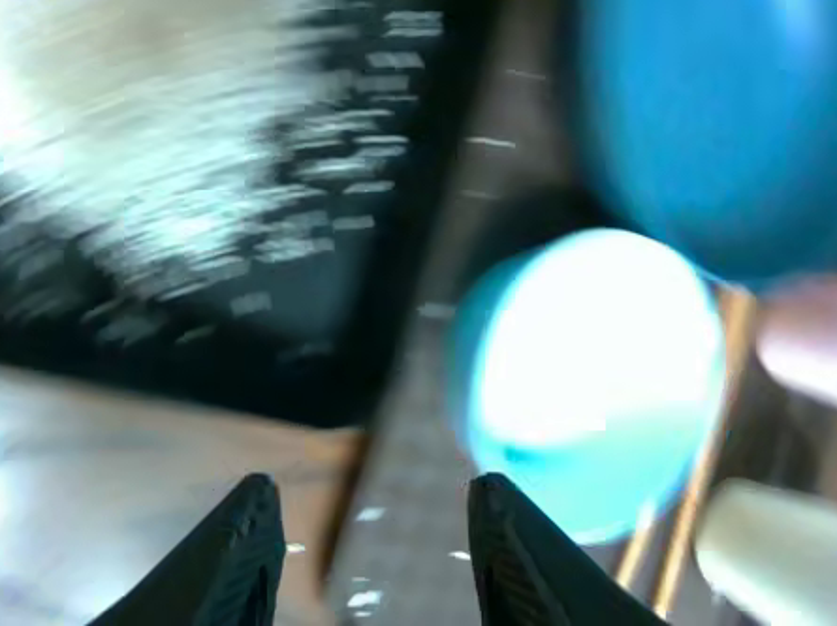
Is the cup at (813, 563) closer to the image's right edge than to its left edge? yes
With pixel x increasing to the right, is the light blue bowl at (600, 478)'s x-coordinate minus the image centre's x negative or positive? positive
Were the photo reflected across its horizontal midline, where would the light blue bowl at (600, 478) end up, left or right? right
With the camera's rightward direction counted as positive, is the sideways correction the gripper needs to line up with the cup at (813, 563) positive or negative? positive
